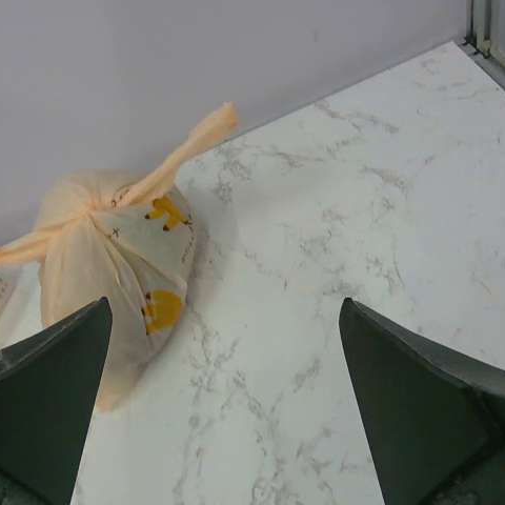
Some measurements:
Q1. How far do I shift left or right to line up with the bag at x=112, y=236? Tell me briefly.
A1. From here, 12cm left.

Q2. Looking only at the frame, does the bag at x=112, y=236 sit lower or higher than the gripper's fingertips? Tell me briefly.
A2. In the frame, the bag at x=112, y=236 appears higher than the gripper's fingertips.

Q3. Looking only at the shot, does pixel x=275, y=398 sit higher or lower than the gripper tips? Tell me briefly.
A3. Pixel x=275, y=398 is lower in the shot.

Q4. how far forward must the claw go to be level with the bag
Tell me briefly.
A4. 22cm more.

